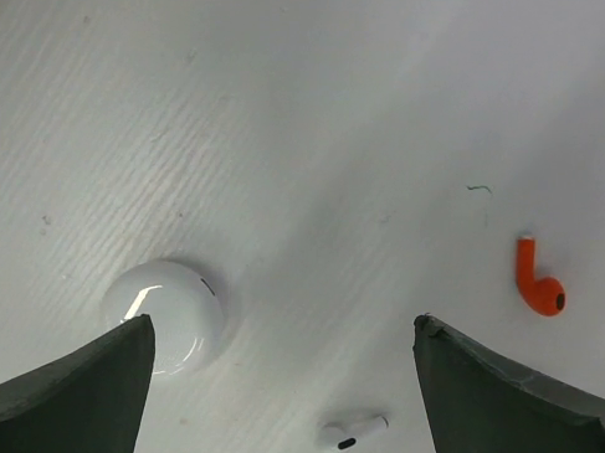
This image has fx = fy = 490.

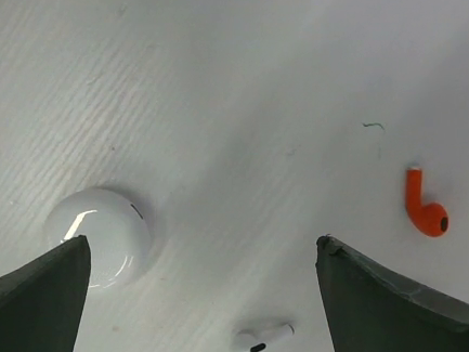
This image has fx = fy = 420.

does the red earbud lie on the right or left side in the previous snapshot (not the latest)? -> right
